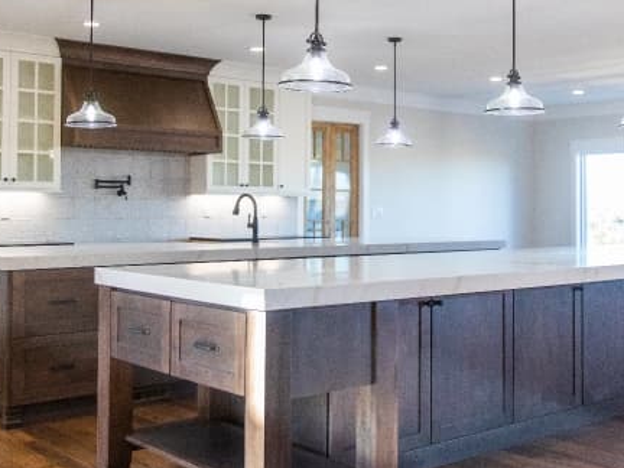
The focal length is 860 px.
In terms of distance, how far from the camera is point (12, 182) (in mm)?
6955

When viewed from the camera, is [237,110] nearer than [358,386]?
No

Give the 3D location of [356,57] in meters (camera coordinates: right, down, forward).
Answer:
(0.40, -1.58, 7.57)

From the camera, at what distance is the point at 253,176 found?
328 inches

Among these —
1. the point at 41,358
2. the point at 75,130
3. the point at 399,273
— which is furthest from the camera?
the point at 75,130

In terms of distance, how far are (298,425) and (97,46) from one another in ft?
15.3

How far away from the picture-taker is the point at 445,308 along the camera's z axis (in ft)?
12.1

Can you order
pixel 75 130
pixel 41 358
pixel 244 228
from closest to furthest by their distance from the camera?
1. pixel 41 358
2. pixel 75 130
3. pixel 244 228

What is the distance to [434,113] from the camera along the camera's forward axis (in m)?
10.4

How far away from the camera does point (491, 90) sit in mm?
9574

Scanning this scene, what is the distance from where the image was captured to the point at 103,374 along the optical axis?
11.5 feet

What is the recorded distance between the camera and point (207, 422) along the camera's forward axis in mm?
3656

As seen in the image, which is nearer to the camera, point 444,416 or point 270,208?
point 444,416

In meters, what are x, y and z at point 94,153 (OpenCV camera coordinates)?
(-1.92, -0.72, 7.66)

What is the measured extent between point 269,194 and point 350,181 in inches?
57.9

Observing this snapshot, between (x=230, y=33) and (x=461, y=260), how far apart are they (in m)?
3.38

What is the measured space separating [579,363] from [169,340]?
2257 mm

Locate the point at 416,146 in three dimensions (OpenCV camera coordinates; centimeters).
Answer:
(127, -106, 1027)

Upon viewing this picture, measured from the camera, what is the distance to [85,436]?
4.40 m

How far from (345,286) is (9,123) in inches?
194

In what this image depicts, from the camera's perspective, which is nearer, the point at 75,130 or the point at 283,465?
the point at 283,465

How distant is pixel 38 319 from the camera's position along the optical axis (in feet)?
15.2

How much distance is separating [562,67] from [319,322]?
5.89m
